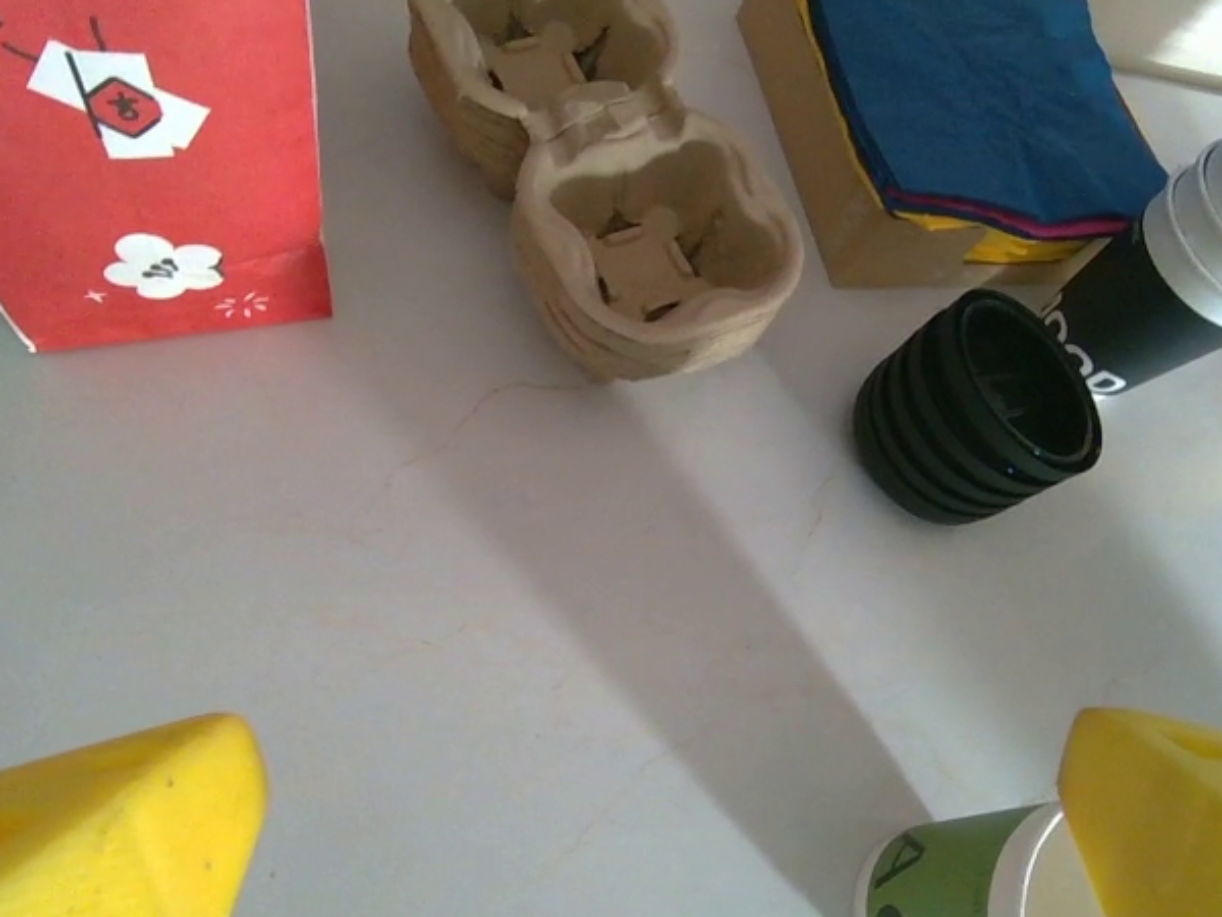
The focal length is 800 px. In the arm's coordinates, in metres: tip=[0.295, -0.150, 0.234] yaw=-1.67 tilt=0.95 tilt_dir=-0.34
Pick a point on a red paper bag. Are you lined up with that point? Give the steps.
Red paper bag: at (159, 166)
Where the gripper would land if it went straight down: (469, 819)
Error right in the image ≈ -0.117 m
Error up in the image ≈ 0.171 m
Image right, in the arm's axes = (cos(yaw), sin(yaw)) = (cos(-1.67), sin(-1.67)) = (-0.099, -0.995)
Image up, in the arm's axes = (-sin(yaw), cos(yaw)) = (0.995, -0.099)
Move = error right × image right + error up × image up = -0.117 × (-0.099, -0.995) + 0.171 × (0.995, -0.099) = (0.182, 0.099) m
New position = tip + move = (0.295, -0.150) + (0.182, 0.099) = (0.477, -0.051) m
Distance to move = √(0.182² + 0.099²) = 0.207 m
Lined up (within 0.02 m)? 0.207 ≥ 0.02, so no
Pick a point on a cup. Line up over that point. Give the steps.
Cup: at (996, 879)
Where the gripper would land if it went straight down: (469, 819)
Error right in the image ≈ 0.139 m
Error up in the image ≈ -0.019 m
Image right, in the arm's axes = (cos(yaw), sin(yaw)) = (cos(-1.67), sin(-1.67)) = (-0.099, -0.995)
Image up, in the arm's axes = (-sin(yaw), cos(yaw)) = (0.995, -0.099)
Move = error right × image right + error up × image up = 0.139 × (-0.099, -0.995) + (-0.019) × (0.995, -0.099) = (-0.033, -0.136) m
New position = tip + move = (0.295, -0.150) + (-0.033, -0.136) = (0.262, -0.286) m
Distance to move = √((-0.033)² + (-0.136)²) = 0.140 m
Lined up before moving (within 0.02 m)? 0.140 ≥ 0.02, so no
